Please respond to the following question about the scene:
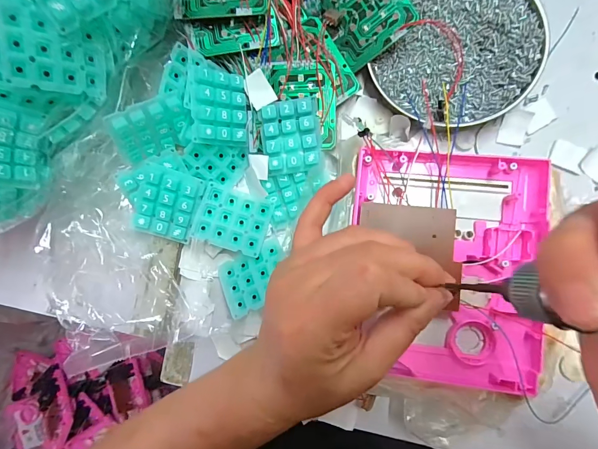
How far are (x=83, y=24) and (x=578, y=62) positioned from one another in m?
0.380

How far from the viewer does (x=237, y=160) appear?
30.1 centimetres

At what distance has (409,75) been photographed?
292 millimetres

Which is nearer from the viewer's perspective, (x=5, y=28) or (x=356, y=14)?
(x=5, y=28)

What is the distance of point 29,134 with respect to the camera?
0.240 meters

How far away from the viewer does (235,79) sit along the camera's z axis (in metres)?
0.283

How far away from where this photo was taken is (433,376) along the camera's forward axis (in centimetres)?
24.1

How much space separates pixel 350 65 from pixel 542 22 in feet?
0.492

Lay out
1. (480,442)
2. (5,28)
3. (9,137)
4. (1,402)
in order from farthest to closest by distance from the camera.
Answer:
(1,402) → (480,442) → (9,137) → (5,28)

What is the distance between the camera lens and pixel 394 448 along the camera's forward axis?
0.964 ft

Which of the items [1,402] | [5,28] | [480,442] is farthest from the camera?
[1,402]

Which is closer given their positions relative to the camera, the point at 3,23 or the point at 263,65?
the point at 3,23

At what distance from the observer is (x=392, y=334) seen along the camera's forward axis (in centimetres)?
17.3

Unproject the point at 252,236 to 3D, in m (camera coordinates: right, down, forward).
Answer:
(-0.039, 0.010, 0.289)

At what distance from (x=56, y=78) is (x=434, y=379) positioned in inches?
13.03

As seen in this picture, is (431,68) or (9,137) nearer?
(9,137)

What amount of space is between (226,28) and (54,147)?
163 mm

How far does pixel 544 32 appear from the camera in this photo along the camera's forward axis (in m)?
0.272

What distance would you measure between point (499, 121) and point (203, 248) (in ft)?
0.903

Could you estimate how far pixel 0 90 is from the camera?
0.223m

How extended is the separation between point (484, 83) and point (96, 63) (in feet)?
0.985

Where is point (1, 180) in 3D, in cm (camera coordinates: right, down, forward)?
(-20.4, -3.0, 23.2)

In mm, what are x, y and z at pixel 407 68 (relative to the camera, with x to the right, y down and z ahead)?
(91, -131, 293)
